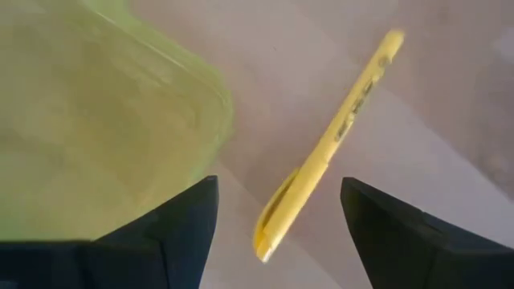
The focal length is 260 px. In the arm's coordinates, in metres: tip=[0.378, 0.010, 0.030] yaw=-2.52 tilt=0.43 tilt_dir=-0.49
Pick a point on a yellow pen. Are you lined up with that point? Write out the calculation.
Yellow pen: at (283, 208)
Going straight down, the gripper lands at: (288, 178)
Offset right in the picture ≈ -0.002 m
Offset up in the picture ≈ -0.015 m
Picture right, in the arm's axes = (cos(yaw), sin(yaw)) = (cos(-2.52), sin(-2.52)) = (-0.813, -0.582)
Picture up, in the arm's axes = (-sin(yaw), cos(yaw)) = (0.582, -0.813)
Move = offset right * picture right + offset up * picture up = -0.002 * (-0.813, -0.582) + (-0.015) * (0.582, -0.813) = (-0.007, 0.013) m
Target = tip + move = (0.378, 0.010) + (-0.007, 0.013) = (0.371, 0.023) m
Distance to move = sqrt((-0.007)^2 + 0.013^2) = 0.015 m
Lined up (within 0.02 m)? 0.015 < 0.02, so yes
